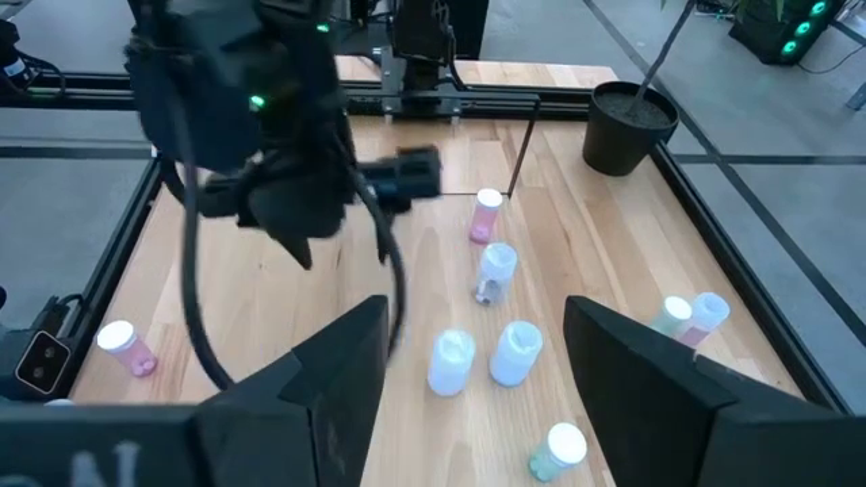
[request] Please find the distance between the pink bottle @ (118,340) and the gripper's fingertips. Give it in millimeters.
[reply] 375 mm.
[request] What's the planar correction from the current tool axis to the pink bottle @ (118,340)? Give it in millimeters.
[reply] Left: 270 mm; down: 148 mm.
